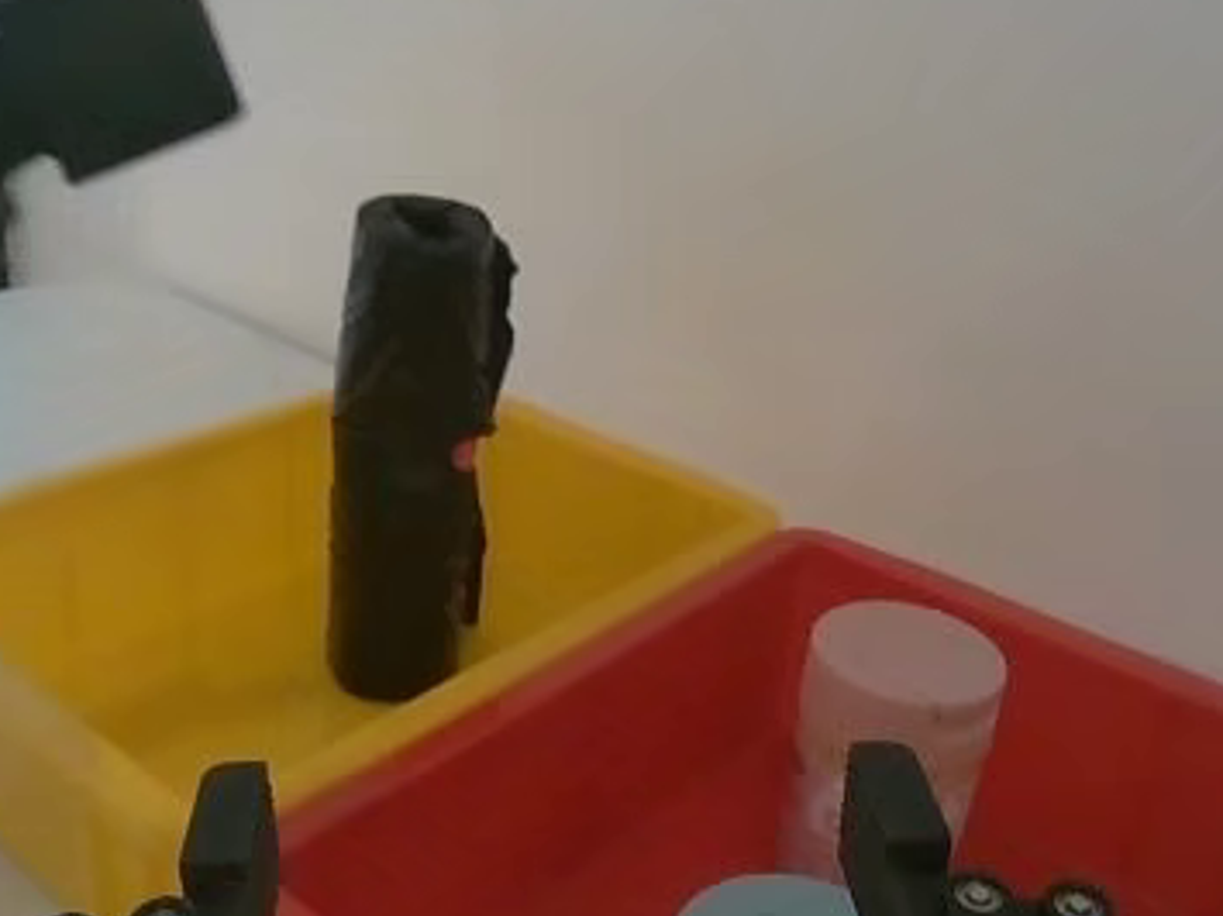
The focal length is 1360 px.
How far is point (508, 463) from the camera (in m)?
0.503
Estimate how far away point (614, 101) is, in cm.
54.6
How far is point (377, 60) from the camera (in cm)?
63.5
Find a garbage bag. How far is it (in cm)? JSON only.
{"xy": [418, 449], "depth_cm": 40.3}
